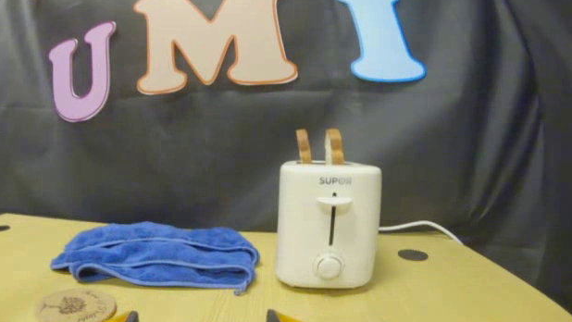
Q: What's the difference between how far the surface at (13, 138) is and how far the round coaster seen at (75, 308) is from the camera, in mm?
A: 480
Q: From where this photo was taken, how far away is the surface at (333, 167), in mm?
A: 362
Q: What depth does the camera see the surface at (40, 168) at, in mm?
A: 714
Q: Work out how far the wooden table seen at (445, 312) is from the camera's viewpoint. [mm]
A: 279
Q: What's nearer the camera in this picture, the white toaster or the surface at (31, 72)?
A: white toaster
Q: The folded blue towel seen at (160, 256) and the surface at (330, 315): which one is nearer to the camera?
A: surface at (330, 315)
